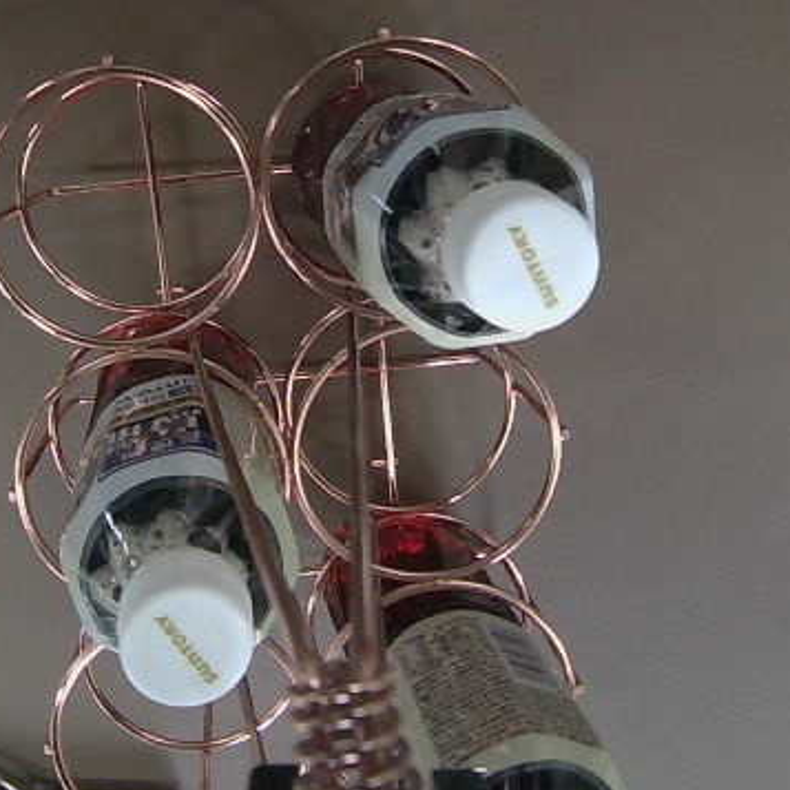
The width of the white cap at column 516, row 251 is 4 centimeters.
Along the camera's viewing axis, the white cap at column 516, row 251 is 23 centimeters out.
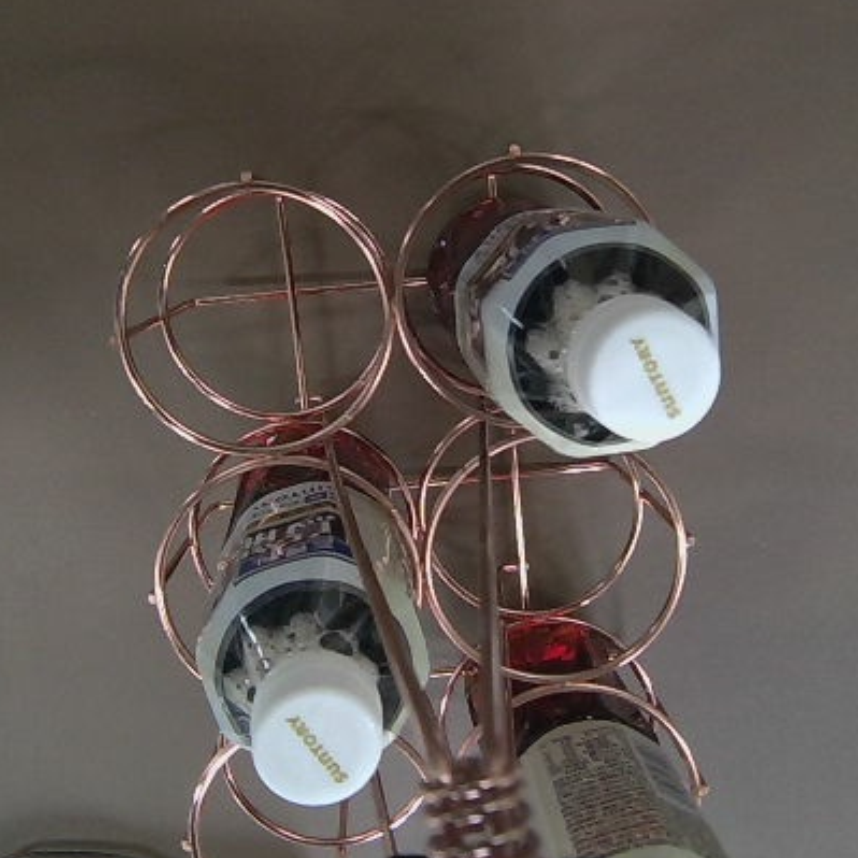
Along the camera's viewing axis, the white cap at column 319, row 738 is 24 centimeters out.
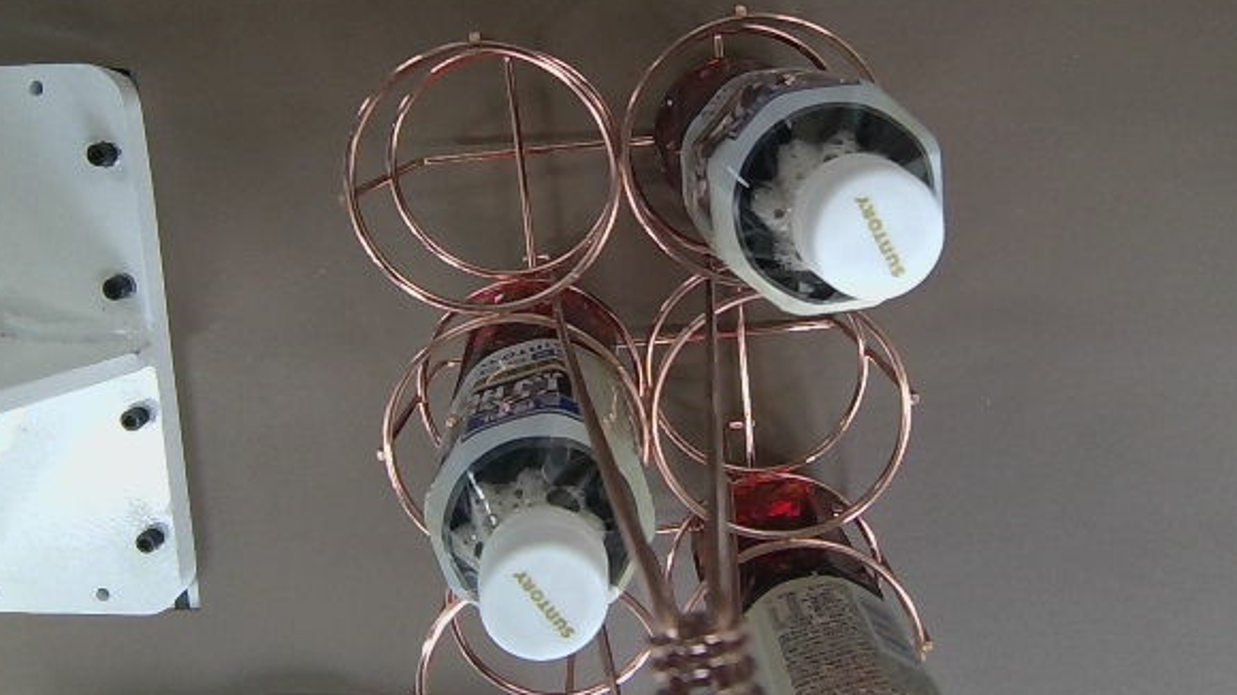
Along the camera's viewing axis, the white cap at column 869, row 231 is 23 centimeters out.
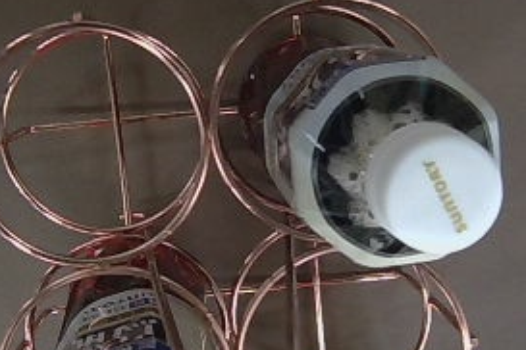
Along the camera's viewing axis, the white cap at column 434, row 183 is 23 centimeters out.
